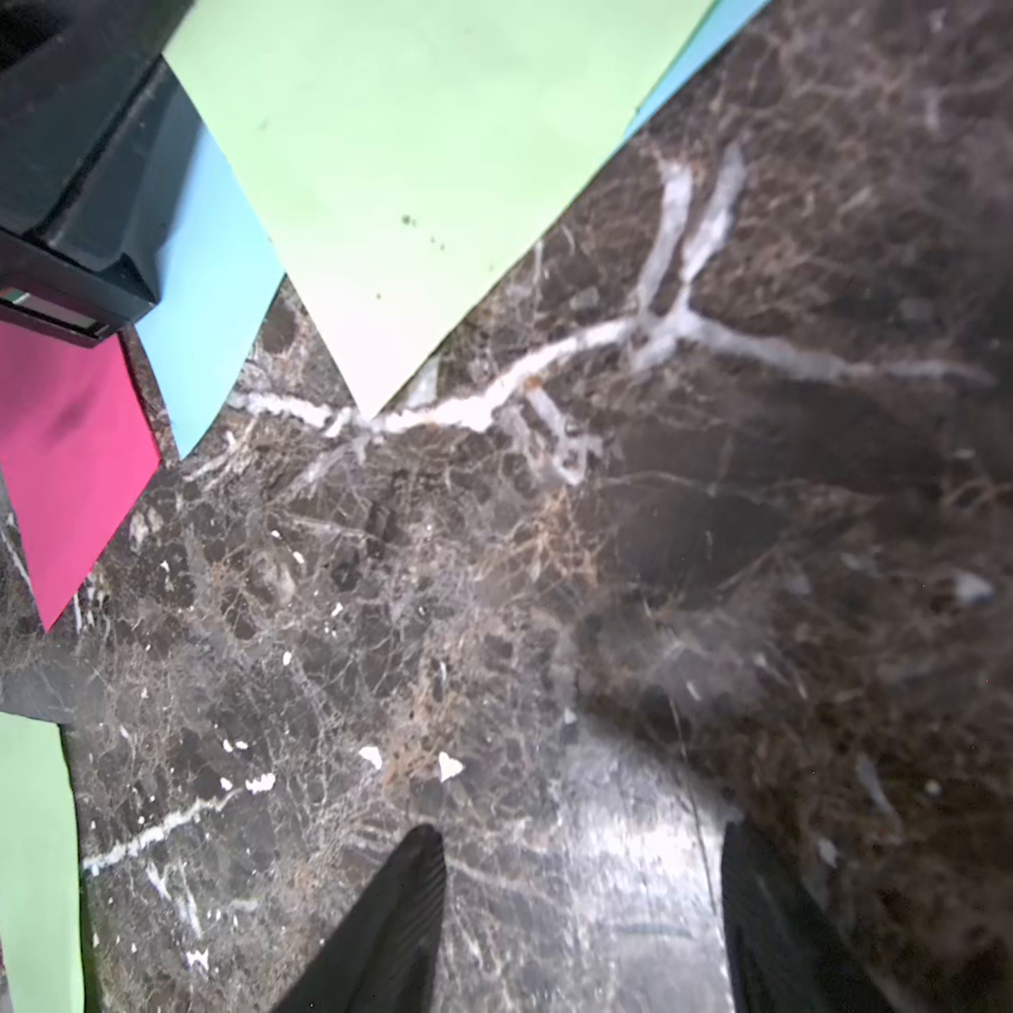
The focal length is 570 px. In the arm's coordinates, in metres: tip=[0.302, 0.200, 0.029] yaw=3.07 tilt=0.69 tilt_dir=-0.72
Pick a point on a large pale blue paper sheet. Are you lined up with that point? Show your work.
Large pale blue paper sheet: at (217, 258)
Going straight down, the gripper lands at: (630, 796)
Error right in the picture ≈ -0.136 m
Error up in the picture ≈ 0.116 m
Picture right, in the arm's axes = (cos(yaw), sin(yaw)) = (cos(3.07), sin(3.07)) = (-0.997, 0.072)
Picture up, in the arm's axes = (-sin(yaw), cos(yaw)) = (-0.072, -0.997)
Move = error right · picture right + error up · picture up = -0.136 · (-0.997, 0.072) + 0.116 · (-0.072, -0.997) = (0.127, -0.125) m
Goal = tip + move = (0.302, 0.200) + (0.127, -0.125) = (0.429, 0.075) m
Length of the move = √(0.127² + (-0.125)²) = 0.178 m
Lined up (within 0.02 m)? 0.178 ≥ 0.02, so no
